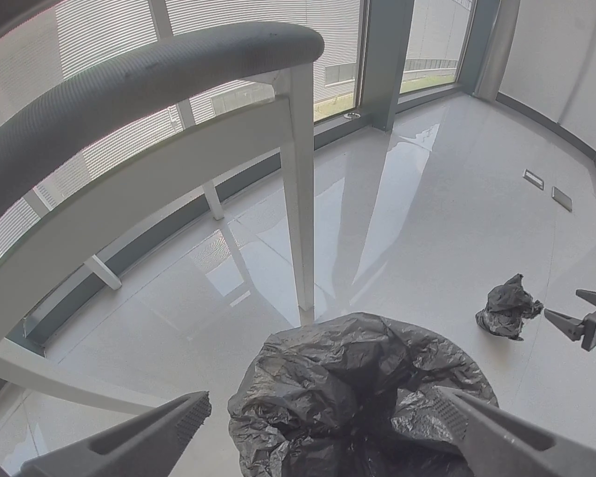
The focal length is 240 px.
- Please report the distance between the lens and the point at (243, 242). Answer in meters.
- 0.61 meters
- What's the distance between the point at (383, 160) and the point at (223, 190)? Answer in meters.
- 0.57 meters
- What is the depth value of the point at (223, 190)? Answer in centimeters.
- 70 centimeters
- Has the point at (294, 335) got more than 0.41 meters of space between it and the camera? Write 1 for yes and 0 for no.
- 0
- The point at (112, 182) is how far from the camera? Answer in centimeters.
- 13 centimeters
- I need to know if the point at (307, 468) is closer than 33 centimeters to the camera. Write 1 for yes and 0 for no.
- 1
